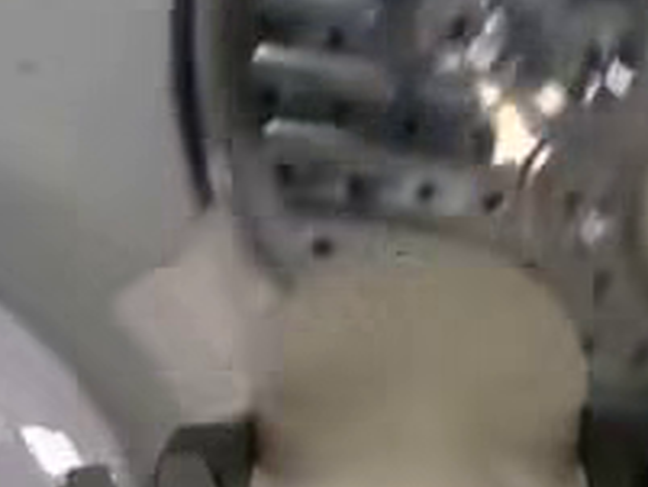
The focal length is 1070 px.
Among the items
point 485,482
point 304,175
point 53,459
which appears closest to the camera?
point 485,482

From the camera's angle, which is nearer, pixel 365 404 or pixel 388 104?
pixel 365 404

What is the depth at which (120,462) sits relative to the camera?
18.74 inches

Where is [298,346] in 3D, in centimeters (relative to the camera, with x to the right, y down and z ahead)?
(-0.5, 2.3, 24.2)

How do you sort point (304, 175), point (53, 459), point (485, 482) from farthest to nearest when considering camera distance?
point (53, 459) → point (304, 175) → point (485, 482)

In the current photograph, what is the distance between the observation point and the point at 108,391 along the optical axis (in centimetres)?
49.6

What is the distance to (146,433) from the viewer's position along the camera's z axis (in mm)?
500

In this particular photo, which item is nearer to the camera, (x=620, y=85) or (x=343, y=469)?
(x=343, y=469)

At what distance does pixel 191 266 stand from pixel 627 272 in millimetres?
164

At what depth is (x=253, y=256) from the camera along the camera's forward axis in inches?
12.02

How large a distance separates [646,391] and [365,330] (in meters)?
0.182

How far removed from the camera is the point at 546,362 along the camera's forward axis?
238 millimetres

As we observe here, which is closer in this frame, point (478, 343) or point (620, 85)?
point (478, 343)

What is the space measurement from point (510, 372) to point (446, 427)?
19 millimetres

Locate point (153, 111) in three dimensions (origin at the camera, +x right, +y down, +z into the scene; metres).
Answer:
(-0.077, -0.060, 0.492)

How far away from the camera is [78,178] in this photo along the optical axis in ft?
1.601

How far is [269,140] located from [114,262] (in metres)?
0.166

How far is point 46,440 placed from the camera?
0.476 m

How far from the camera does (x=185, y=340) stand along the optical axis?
30.9cm

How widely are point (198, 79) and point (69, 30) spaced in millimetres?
168

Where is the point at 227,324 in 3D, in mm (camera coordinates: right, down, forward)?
(-27, 23, 305)

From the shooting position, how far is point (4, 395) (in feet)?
1.550

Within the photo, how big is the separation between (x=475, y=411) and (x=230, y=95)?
15.5 cm
